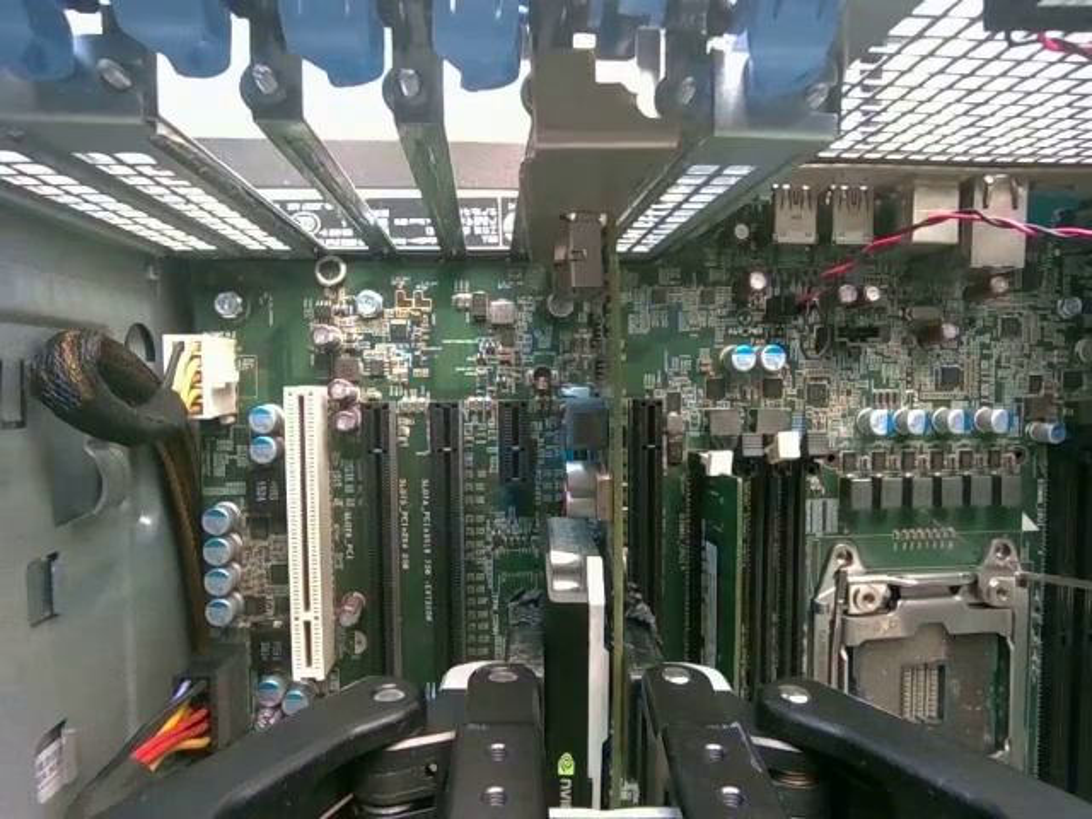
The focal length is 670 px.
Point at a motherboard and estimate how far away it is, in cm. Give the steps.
Location: (836, 444)
Edges: (204, 447), (1047, 495)
Size in pixels = √((1047 − 204)² + (495 − 447)²) = 844 px
Real size ≈ 27.5 cm
Depth = focal length × real size / size in pixels = 670 × 27.5 / 844 = 21.8 cm
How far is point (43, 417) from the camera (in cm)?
14.5
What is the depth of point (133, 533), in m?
0.180
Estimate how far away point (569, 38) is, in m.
0.097
